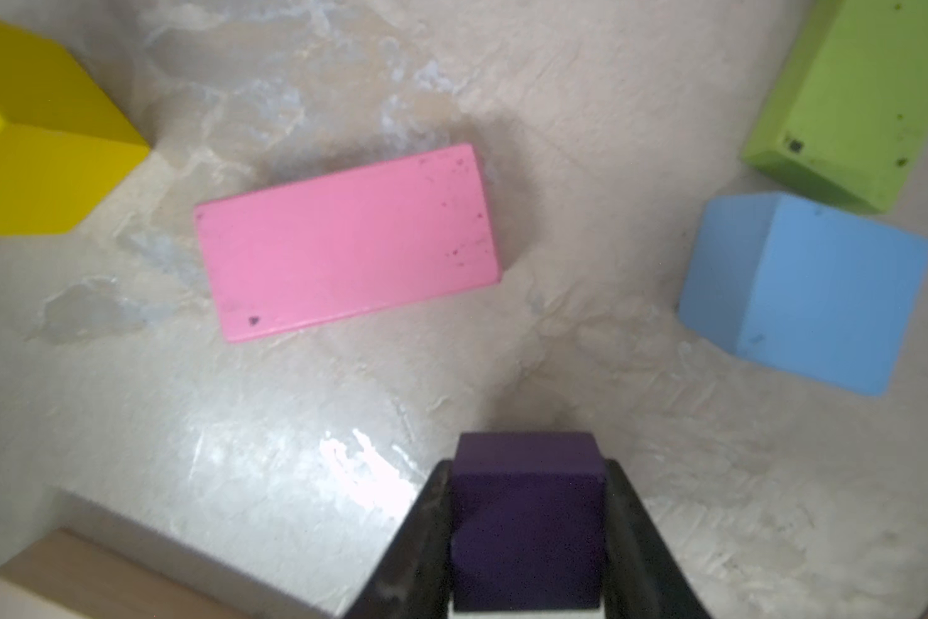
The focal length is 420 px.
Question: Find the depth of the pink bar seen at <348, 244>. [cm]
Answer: 9.1 cm.

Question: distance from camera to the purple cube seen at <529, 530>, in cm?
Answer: 8.6 cm.

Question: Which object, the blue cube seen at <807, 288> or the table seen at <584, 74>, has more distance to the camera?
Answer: The table.

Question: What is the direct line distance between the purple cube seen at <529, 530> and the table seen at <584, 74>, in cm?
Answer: 9.7 cm.

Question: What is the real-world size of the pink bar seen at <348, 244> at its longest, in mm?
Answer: 62 mm.

